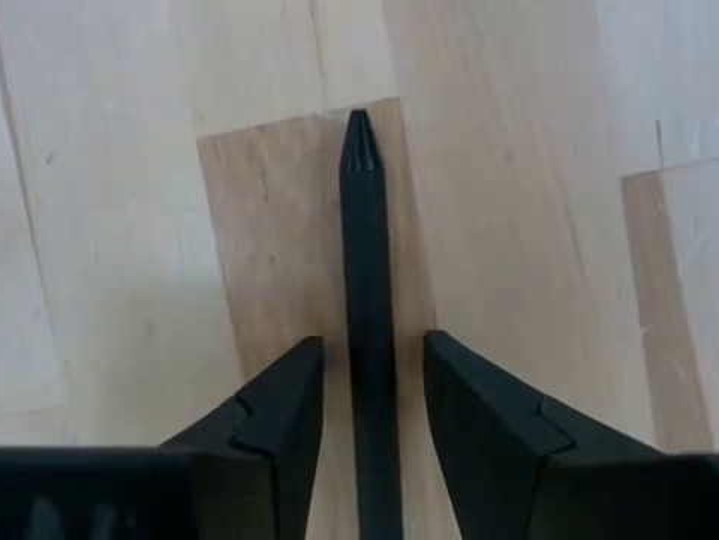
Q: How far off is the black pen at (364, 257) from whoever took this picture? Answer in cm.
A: 9 centimetres
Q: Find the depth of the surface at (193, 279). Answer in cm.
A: 10 centimetres
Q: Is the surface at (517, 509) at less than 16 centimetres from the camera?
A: yes
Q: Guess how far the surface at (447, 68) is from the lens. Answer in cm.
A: 9 centimetres
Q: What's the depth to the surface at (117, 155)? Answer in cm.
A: 9 centimetres
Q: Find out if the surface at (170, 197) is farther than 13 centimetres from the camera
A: no
